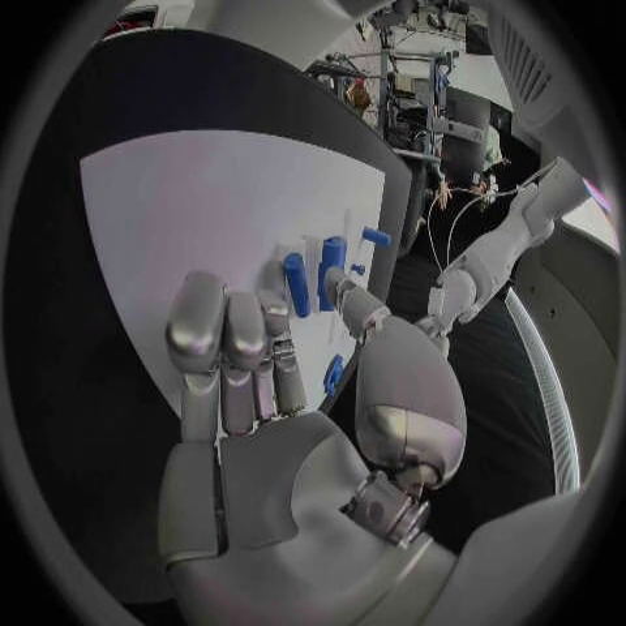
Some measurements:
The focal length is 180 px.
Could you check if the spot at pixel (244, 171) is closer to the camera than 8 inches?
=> Yes.
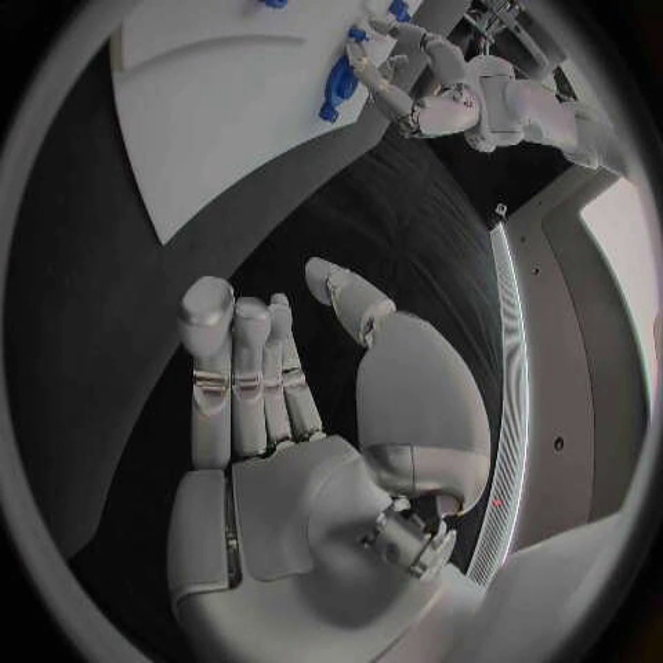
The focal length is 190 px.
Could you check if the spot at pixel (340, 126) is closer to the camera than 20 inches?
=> Yes.
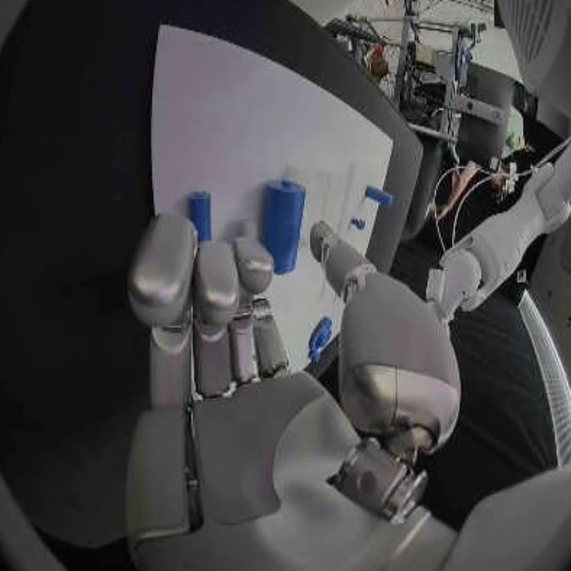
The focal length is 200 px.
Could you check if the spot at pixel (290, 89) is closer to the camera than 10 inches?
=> Yes.
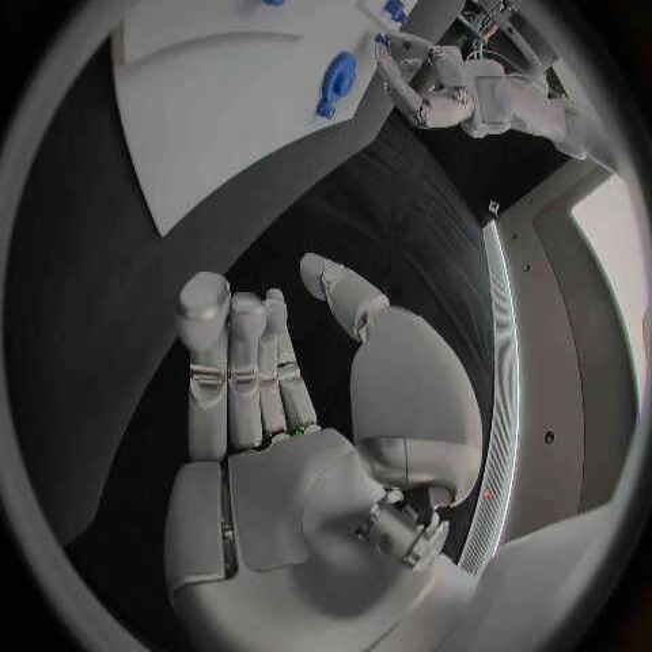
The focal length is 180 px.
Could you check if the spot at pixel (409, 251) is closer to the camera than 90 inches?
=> Yes.
